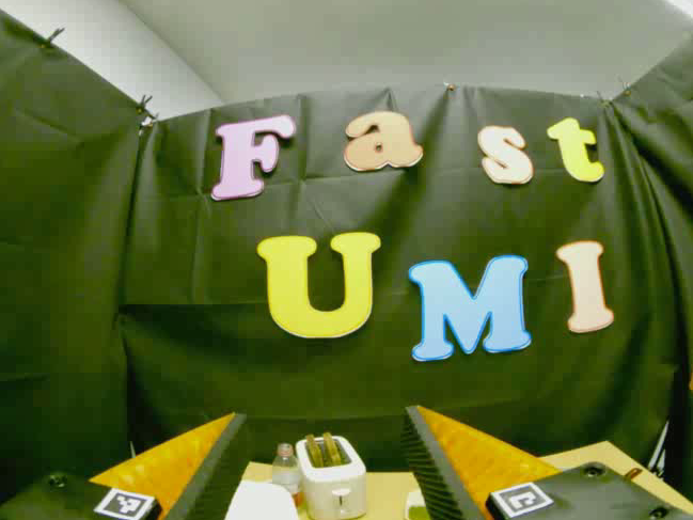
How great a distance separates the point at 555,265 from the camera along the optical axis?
0.912m

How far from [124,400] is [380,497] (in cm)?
86.3

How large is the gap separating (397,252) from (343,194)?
26.2cm

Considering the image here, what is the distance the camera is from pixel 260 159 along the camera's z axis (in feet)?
3.617

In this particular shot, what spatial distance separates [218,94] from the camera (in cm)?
271.7

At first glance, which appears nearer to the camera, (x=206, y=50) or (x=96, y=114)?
(x=96, y=114)

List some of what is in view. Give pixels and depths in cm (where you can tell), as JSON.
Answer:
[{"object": "small bottle", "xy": [284, 465]}, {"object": "white toaster", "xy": [333, 481], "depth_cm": 55.5}]

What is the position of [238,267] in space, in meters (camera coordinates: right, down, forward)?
(-0.334, 0.026, 1.019)

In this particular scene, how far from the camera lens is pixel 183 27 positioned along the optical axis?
69.37 inches

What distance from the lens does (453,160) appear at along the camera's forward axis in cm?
100.5

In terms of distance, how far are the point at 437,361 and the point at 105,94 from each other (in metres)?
1.551

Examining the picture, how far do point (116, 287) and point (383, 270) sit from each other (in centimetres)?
88.0

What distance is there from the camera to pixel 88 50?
1.132 m

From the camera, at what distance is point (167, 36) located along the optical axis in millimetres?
1822

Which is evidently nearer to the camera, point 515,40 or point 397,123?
point 397,123

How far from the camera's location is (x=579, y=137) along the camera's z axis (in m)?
0.962

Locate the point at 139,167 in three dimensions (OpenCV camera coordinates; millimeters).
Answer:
(-795, -415, 1100)
